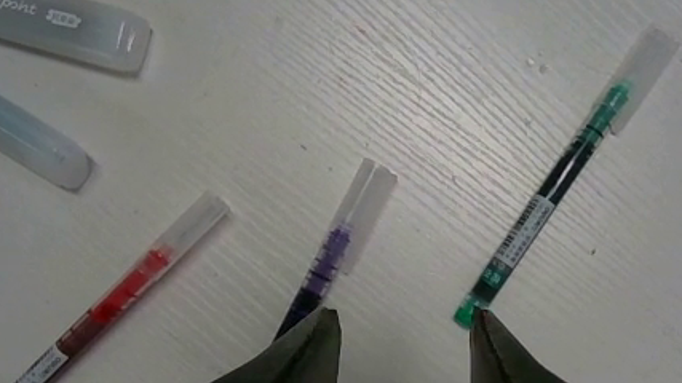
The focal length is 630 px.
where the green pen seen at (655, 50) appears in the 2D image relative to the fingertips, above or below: Above.
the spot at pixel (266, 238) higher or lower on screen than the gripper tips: Higher.
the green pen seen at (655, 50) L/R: Right.
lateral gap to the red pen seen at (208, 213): Left: 0.080 m.
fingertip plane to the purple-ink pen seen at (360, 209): 0.090 m.
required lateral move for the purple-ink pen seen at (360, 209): Left.
